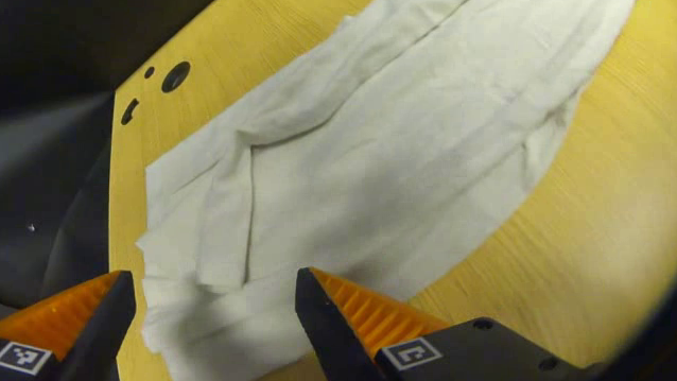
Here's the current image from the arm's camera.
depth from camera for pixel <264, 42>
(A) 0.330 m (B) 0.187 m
(A) 0.330 m
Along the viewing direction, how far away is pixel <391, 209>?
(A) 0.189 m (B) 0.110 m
(A) 0.189 m
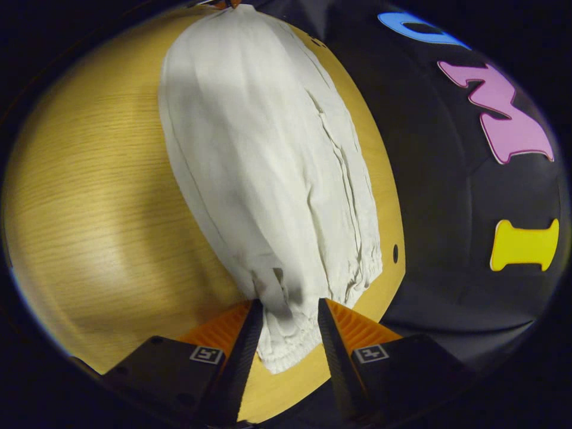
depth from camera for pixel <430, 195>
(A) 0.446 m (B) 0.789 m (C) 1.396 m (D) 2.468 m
(A) 0.446 m
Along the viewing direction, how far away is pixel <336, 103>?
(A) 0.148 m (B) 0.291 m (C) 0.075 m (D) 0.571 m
(B) 0.291 m
